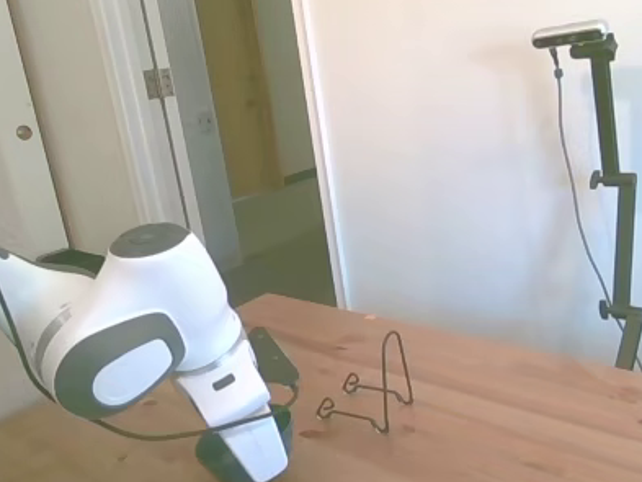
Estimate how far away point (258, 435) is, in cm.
60.8
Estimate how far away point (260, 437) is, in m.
0.61
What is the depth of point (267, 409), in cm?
61.6
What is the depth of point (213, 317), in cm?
60.0
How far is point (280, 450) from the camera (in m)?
0.62
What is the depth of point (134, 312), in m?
0.55
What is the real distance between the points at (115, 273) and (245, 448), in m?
0.20
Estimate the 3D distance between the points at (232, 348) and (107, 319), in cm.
12.8
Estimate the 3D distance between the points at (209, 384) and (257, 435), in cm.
6.6
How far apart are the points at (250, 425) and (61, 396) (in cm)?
17.0
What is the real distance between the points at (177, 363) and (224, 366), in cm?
5.8
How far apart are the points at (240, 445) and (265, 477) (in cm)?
4.9
